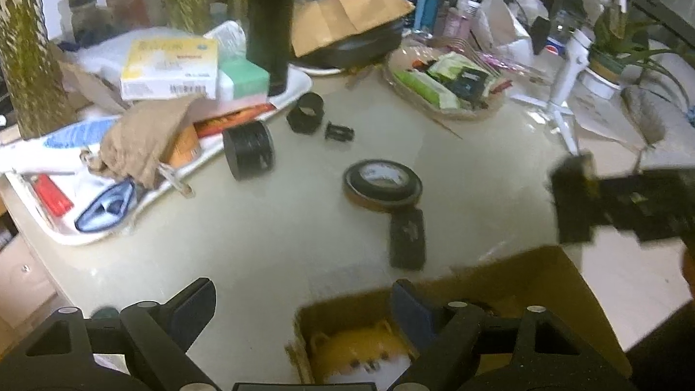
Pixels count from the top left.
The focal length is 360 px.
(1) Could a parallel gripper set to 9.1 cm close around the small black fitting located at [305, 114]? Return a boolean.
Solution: True
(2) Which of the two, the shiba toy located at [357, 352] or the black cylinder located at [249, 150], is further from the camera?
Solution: The black cylinder
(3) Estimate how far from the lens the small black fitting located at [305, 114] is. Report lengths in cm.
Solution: 44.5 cm
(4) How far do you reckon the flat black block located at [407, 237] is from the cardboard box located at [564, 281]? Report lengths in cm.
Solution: 15.7 cm
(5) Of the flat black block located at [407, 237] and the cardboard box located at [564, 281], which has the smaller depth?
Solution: The cardboard box
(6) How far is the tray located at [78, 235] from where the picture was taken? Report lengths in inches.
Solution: 11.5 in
